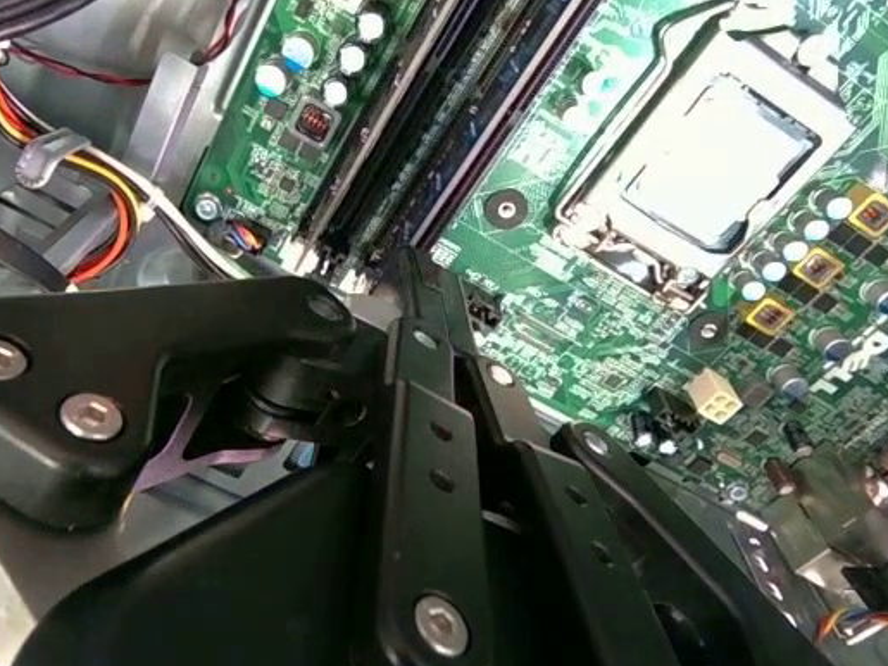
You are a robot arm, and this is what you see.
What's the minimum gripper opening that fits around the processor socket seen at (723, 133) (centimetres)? 5.1cm
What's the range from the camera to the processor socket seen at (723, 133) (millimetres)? 172mm
